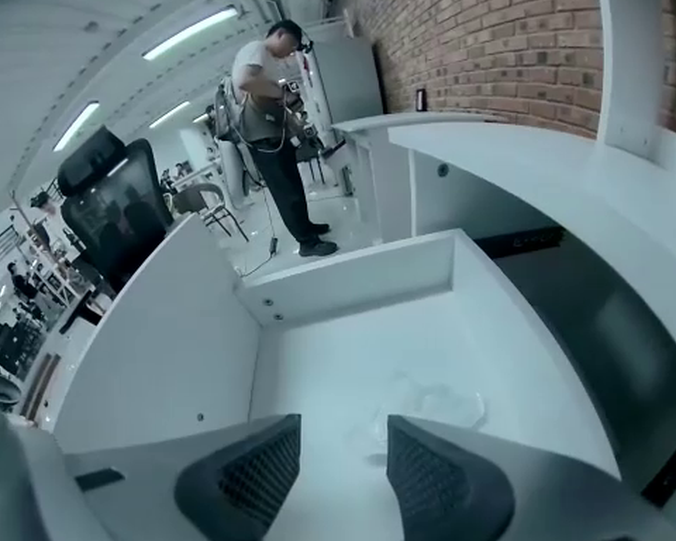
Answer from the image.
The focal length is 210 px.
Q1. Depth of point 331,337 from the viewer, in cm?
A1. The camera is 26.8 centimeters from point 331,337.

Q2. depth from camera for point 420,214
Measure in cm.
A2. I'd say 25.1 centimeters.

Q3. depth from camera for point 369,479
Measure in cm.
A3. I'd estimate 13.2 centimeters.

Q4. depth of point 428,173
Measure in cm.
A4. Roughly 22.2 centimeters.

